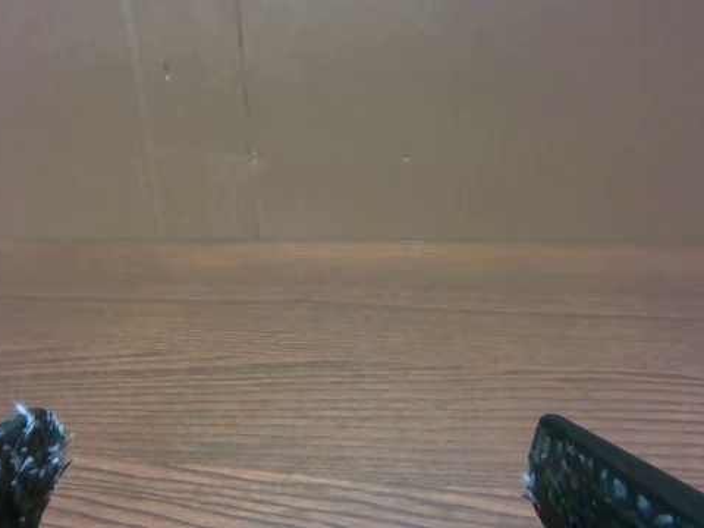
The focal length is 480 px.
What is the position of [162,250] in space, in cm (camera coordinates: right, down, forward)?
(-26.1, -1.9, 62.9)

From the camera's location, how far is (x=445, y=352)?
419mm

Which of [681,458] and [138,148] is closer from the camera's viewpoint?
[681,458]

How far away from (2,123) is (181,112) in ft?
0.871

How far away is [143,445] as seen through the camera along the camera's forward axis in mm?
324

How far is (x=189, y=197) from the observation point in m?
0.627

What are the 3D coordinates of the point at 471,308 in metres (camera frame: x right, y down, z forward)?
(0.116, 0.044, 0.482)

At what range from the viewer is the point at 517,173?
58.4cm

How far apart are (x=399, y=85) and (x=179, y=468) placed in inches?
17.82

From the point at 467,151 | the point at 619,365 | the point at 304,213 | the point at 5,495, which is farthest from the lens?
the point at 304,213

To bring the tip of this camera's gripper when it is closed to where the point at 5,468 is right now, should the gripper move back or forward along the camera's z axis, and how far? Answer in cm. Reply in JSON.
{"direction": "back", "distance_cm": 2.4}

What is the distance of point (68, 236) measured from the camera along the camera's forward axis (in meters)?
0.668

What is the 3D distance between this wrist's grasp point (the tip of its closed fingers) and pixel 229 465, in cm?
24.9

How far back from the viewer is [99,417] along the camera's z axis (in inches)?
13.66

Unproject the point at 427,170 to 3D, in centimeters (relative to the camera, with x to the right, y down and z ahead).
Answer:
(9.0, -11.3, 59.0)

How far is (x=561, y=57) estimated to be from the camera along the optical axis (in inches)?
20.86

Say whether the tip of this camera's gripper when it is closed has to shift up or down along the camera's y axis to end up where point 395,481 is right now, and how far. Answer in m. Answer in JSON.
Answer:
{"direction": "down", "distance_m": 0.102}

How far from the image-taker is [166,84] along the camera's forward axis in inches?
22.35

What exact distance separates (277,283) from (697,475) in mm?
384

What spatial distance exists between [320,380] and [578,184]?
1.302 ft

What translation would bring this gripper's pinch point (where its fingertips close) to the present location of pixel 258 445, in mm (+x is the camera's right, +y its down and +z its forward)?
(-55, 92, 232)

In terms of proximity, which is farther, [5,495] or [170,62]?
[170,62]

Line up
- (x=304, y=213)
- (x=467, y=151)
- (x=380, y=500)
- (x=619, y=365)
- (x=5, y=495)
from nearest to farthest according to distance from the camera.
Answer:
1. (x=5, y=495)
2. (x=380, y=500)
3. (x=619, y=365)
4. (x=467, y=151)
5. (x=304, y=213)

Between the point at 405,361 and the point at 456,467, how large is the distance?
110 mm

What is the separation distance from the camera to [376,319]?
18.39 inches

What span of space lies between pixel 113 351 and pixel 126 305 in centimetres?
8.5

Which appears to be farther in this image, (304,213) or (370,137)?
(304,213)
